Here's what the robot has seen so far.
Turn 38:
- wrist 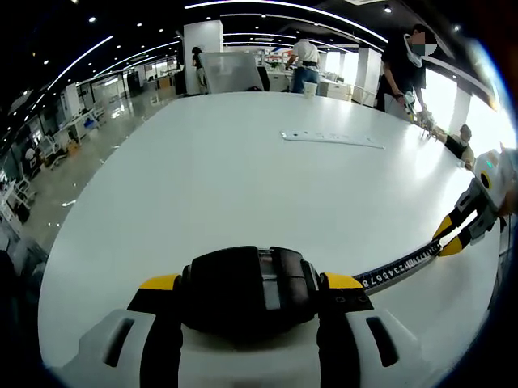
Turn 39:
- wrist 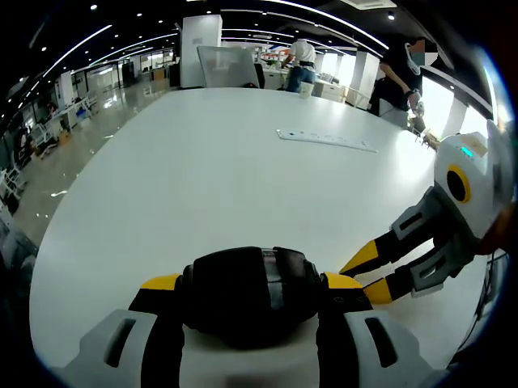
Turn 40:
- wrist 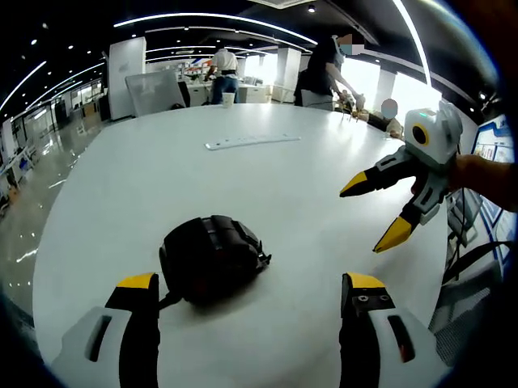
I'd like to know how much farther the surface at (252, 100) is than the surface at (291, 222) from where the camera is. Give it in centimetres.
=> about 261.2 cm
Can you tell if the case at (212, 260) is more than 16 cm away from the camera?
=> no
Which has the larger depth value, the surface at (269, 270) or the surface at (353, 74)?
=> the surface at (353, 74)
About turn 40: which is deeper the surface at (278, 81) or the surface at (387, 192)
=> the surface at (278, 81)
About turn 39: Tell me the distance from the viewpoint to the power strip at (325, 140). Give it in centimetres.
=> about 36.9 cm
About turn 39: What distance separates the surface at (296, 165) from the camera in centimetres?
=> about 27.6 cm
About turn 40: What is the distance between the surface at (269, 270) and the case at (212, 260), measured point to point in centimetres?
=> about 9.6 cm
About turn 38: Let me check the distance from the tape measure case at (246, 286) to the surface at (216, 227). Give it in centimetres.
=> about 11.8 cm
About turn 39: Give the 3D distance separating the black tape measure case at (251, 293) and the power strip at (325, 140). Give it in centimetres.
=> about 38.8 cm
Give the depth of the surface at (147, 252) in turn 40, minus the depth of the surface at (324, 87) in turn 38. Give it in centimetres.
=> -213.4 cm
